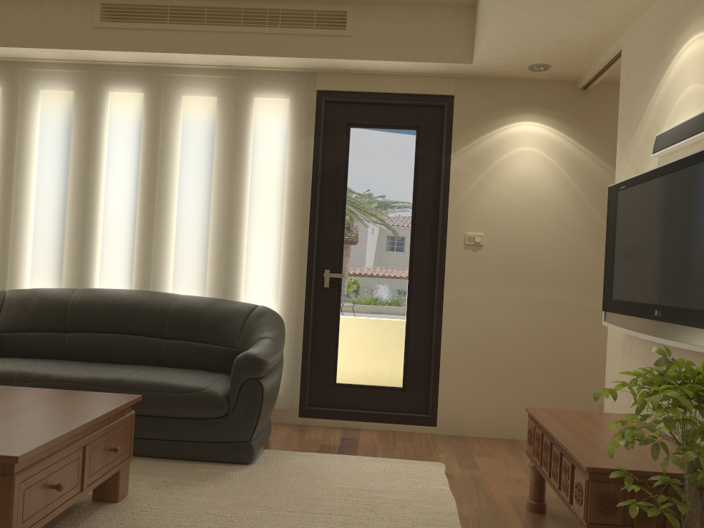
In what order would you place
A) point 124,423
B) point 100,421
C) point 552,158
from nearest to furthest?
1. point 100,421
2. point 124,423
3. point 552,158

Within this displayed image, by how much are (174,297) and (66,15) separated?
7.06 ft

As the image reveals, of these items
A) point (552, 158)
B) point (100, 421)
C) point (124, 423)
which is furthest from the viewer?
point (552, 158)

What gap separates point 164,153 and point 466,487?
3.14 metres

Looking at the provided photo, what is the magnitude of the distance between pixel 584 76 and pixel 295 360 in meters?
2.86

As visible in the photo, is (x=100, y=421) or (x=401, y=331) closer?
(x=100, y=421)

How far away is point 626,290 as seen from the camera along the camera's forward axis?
3.11 m

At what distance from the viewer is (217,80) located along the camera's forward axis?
4.71 metres

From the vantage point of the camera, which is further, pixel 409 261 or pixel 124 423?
pixel 409 261

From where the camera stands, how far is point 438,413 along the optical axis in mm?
4603

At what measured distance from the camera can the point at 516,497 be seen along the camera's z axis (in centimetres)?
335

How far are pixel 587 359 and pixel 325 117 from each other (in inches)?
102

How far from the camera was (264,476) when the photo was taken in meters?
3.45

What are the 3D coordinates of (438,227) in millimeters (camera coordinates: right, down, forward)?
(628, -269, 4622)

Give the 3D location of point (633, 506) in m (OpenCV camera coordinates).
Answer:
(0.87, 0.75, 1.95)

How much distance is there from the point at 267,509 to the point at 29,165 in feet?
10.9

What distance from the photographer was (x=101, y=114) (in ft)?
15.6

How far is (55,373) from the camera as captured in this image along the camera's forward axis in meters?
3.74

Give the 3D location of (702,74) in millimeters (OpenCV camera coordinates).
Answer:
(1485, -801, 2681)

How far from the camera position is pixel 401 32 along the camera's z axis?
4.35 meters

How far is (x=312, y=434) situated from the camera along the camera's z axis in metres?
4.39

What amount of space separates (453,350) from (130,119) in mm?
2943
